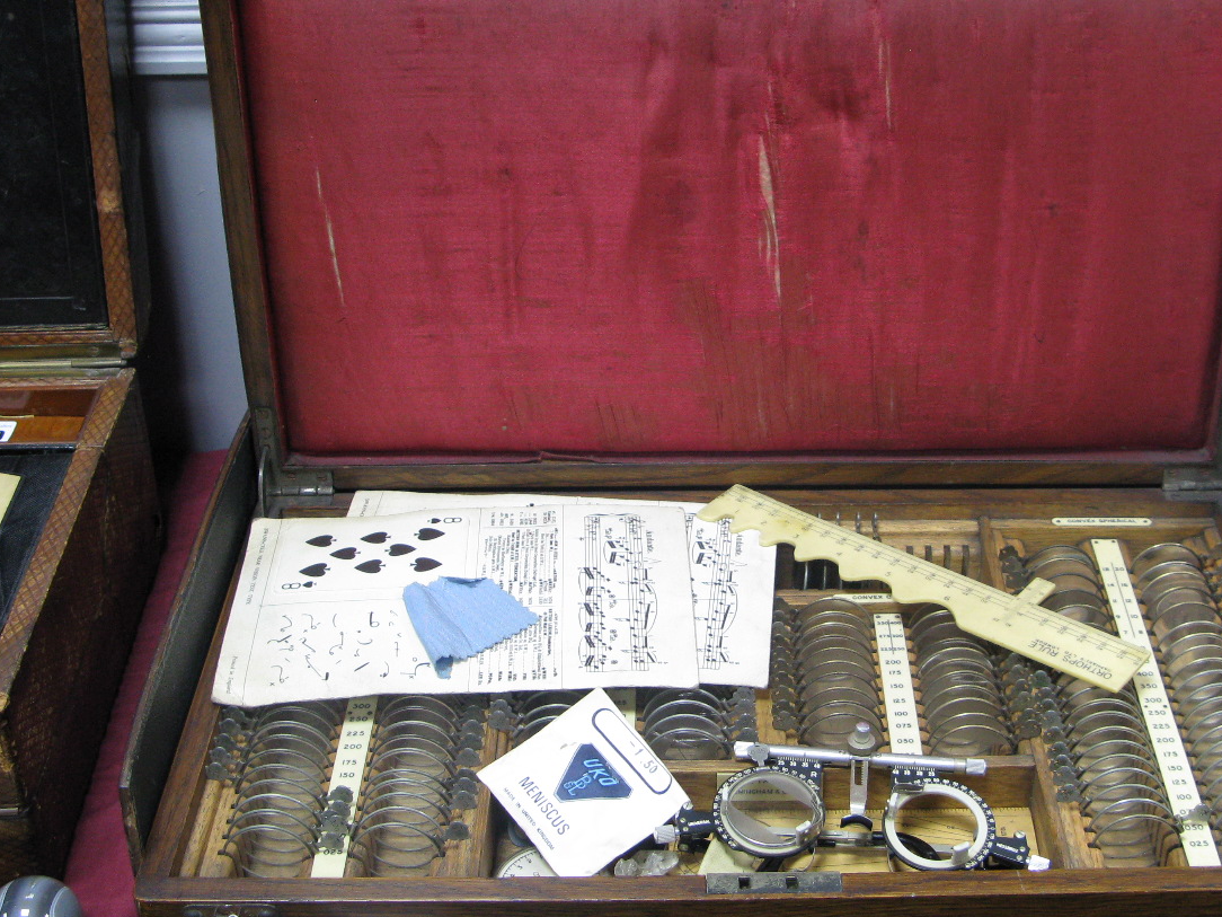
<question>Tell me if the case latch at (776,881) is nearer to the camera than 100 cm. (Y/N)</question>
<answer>Y</answer>
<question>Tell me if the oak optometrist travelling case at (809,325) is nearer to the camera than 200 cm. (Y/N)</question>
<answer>Y</answer>
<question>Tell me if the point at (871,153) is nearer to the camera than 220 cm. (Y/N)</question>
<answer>Y</answer>
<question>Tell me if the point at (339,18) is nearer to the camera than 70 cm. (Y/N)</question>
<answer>N</answer>
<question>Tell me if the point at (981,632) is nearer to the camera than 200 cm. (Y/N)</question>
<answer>Y</answer>
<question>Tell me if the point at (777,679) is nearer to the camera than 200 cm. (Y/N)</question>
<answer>Y</answer>
